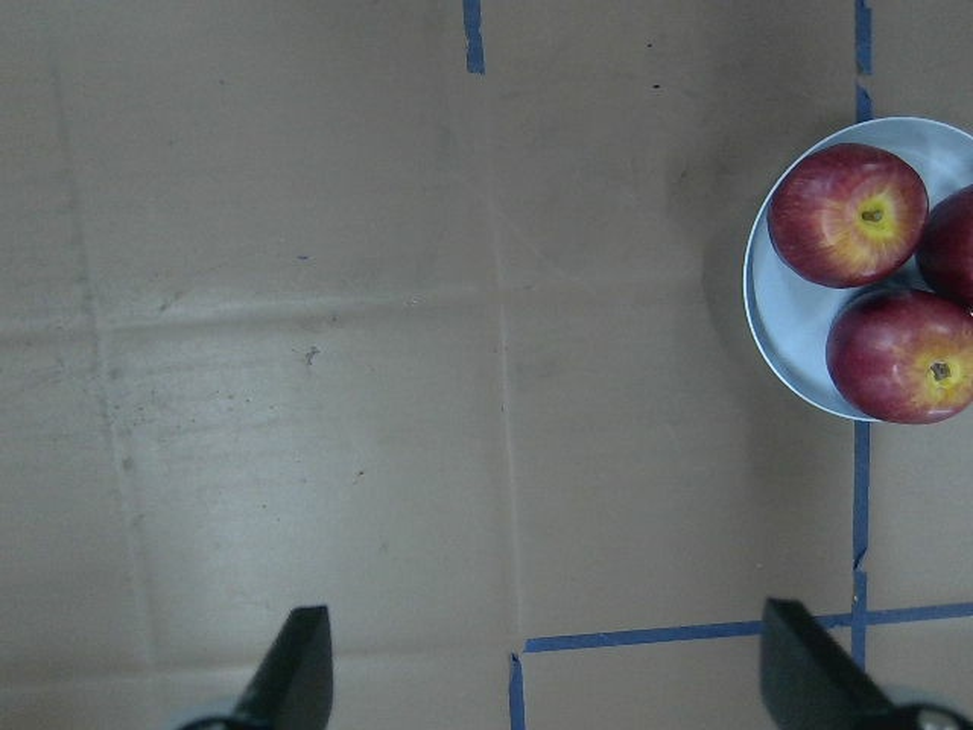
Suppose the robot wants the apple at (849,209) to leave its view as fast as possible. Should it rotate the camera right or left? -> Left
If someone blew on the apple from the side facing away from the middle of the photo, which way would it drift in the image, left or right? -> Left
